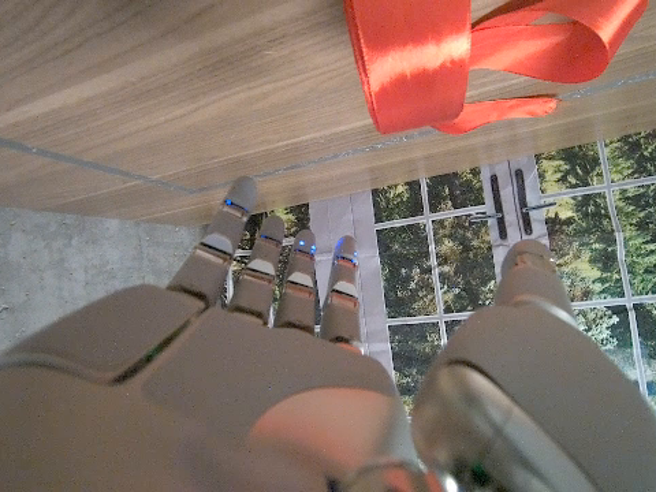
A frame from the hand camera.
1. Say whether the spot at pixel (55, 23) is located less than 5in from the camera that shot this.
Nope
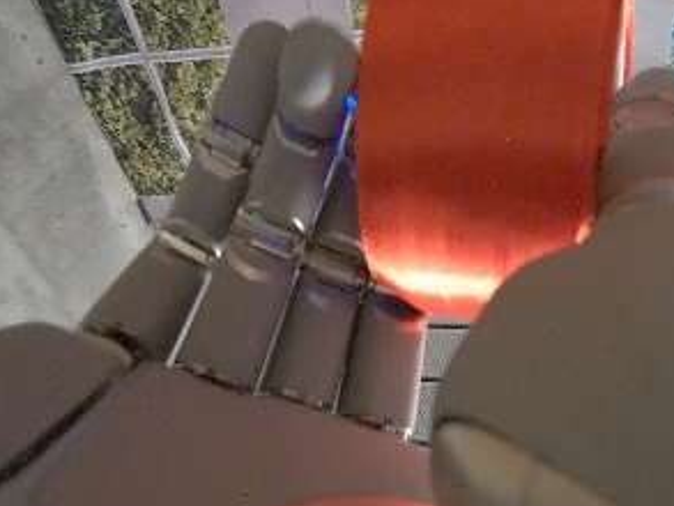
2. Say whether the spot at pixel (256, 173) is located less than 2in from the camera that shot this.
Nope
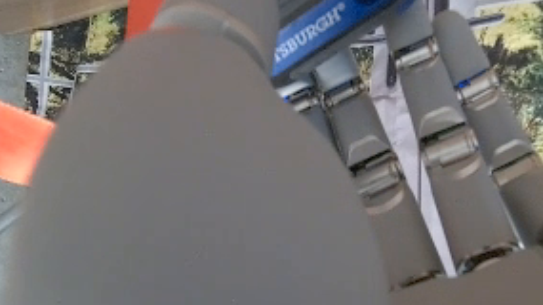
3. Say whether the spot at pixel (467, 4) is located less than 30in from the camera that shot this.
Yep
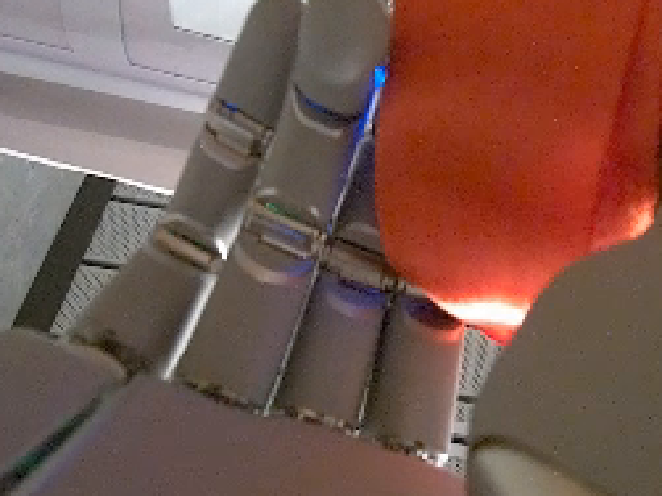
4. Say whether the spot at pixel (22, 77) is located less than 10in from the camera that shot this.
Nope
